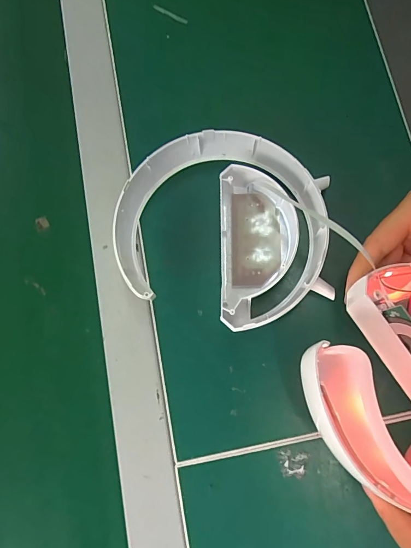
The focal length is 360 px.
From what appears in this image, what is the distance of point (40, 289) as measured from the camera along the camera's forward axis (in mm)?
322

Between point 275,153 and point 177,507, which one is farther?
point 275,153

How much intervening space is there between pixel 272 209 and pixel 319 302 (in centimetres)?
8.7

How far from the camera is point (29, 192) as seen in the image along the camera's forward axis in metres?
0.35

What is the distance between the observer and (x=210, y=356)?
0.923ft

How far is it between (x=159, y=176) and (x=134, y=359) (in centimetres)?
14.9

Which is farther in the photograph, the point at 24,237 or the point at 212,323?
the point at 24,237

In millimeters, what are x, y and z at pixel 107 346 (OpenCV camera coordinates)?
(-77, 58, 293)

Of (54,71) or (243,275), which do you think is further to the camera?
(54,71)

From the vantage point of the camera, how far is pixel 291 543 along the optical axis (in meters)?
0.24

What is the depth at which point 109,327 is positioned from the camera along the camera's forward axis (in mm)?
296

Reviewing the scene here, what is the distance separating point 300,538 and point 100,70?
0.43m

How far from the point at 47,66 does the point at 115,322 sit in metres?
0.27

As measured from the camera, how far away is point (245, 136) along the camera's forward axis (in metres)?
0.29

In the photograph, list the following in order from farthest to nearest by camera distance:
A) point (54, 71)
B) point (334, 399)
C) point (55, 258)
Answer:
point (54, 71)
point (55, 258)
point (334, 399)

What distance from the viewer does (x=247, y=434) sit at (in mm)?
263

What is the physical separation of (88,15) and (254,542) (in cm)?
48.9

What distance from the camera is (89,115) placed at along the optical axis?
1.156 feet

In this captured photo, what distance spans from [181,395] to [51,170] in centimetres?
23.6

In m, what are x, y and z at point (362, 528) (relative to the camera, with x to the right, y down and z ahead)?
(0.112, 0.182, 0.237)

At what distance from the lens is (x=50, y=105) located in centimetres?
36.6

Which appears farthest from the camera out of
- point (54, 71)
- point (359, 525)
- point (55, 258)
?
point (54, 71)

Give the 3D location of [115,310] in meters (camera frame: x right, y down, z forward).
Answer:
(-0.072, 0.030, 0.299)
